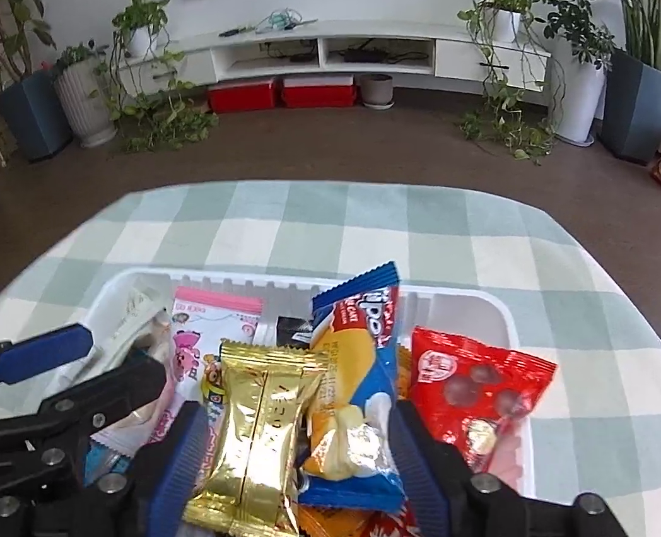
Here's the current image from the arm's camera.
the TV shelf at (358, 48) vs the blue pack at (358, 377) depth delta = 58.9 in
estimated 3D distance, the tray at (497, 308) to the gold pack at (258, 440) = 6.2 in
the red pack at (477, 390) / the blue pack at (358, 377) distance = 2.2 in
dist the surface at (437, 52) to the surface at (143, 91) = 53.9 in
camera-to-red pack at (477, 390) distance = 6.2 in
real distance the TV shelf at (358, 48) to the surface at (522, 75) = 30.5 in
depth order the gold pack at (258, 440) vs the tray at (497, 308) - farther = the tray
